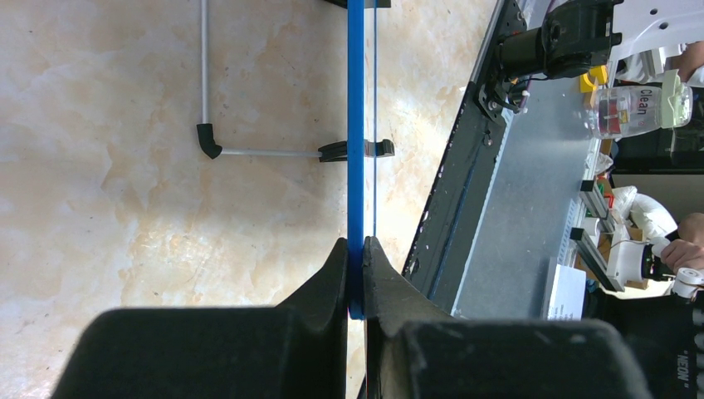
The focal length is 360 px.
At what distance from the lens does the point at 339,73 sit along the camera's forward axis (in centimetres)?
34.2

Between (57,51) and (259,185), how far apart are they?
0.486 ft

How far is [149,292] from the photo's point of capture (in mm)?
243

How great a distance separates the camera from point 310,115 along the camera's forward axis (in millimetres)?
322

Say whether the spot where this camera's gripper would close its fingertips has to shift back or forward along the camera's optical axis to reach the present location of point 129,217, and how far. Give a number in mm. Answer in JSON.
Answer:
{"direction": "forward", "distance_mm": 82}

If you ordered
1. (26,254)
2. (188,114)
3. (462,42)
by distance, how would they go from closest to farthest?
(26,254), (188,114), (462,42)

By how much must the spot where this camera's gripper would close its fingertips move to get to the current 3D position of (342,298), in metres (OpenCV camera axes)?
(-0.004, 0.004, -0.065)

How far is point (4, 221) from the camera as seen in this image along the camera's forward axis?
19.3 centimetres

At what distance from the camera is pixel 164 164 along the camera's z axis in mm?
245

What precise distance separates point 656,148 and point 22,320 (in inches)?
170.87

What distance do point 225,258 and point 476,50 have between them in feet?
1.44

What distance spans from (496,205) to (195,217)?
459 mm

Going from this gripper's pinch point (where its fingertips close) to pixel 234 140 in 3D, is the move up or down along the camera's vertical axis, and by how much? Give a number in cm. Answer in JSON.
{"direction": "up", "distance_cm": 6.4}

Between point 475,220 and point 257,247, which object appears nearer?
point 257,247

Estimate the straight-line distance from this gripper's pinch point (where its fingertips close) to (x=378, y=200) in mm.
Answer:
244

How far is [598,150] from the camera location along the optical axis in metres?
0.93

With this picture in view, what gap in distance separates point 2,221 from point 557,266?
0.82 metres

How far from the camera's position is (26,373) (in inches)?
7.97

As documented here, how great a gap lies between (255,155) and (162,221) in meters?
0.09

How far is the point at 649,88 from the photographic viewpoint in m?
0.80

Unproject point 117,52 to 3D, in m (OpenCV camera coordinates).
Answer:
(-0.151, -0.092, 0.222)

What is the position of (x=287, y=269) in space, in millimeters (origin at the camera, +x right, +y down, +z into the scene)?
(-62, 62, 317)

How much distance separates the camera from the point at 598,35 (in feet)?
1.38

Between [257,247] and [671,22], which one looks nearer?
[257,247]

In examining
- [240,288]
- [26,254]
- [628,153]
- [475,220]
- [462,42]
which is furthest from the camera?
[628,153]

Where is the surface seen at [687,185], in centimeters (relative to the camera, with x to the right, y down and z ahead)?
(298.2, -12.4, 320.6)

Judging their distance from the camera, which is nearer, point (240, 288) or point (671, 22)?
point (240, 288)
